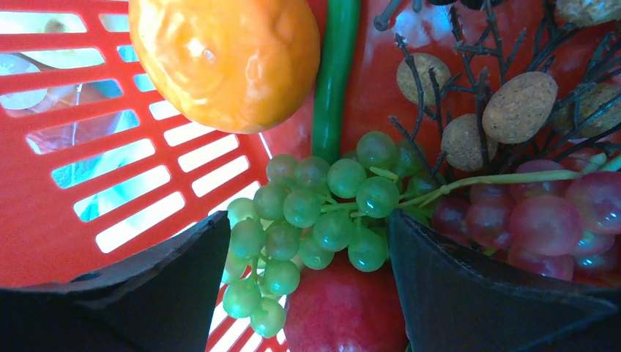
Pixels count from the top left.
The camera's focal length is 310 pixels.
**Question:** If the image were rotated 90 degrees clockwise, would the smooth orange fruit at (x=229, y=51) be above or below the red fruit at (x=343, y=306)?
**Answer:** above

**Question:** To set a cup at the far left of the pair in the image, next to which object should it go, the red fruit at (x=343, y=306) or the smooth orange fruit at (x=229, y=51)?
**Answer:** the smooth orange fruit

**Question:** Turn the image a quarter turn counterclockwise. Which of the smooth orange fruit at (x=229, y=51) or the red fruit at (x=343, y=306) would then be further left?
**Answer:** the smooth orange fruit

